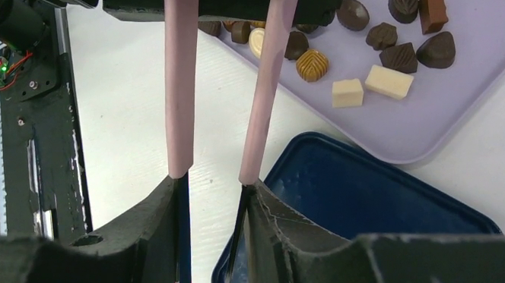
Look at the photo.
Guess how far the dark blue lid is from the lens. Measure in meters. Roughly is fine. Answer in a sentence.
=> In this image, the depth of the dark blue lid is roughly 0.29 metres.
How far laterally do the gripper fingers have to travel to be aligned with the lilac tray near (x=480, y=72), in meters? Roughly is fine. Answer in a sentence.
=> Measured sideways from the fingers, the position of the lilac tray is 0.24 metres to the right.
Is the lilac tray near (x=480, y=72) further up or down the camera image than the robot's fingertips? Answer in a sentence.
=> The lilac tray near (x=480, y=72) is further up in the camera image.
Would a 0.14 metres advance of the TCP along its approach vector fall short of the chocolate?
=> yes
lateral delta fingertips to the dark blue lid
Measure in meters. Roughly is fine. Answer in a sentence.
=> The horizontal offset in the image from the tool tip to the dark blue lid is 0.15 metres to the right.
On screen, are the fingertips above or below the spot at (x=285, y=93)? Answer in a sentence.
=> In the image, the fingertips are below the spot at (x=285, y=93).
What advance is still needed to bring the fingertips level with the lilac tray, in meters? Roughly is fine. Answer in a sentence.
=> The forward offset of the lilac tray from the gripper's fingertips along the approach axis is 0.15 metres.
